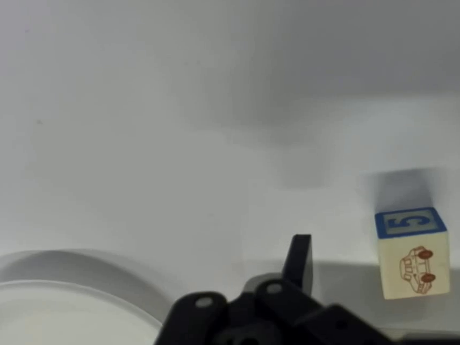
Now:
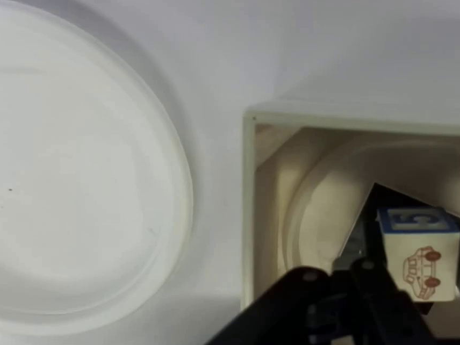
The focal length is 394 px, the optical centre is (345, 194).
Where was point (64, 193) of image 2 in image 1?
out of view
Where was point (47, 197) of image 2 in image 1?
out of view
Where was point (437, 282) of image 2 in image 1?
moved
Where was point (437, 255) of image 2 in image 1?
moved
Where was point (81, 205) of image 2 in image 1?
out of view
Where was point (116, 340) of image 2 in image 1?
out of view
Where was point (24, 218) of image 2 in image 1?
out of view
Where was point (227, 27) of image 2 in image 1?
[229, 275]
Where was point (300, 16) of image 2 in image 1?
hidden
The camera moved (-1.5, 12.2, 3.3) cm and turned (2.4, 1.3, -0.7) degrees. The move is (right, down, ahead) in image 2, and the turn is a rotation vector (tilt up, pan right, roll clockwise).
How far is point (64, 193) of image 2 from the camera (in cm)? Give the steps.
Same point in image 1: out of view, so can't triangulate
Depth ≈ 18.6 cm
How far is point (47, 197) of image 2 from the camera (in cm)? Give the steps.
Same point in image 1: out of view, so can't triangulate
Depth ≈ 18.7 cm
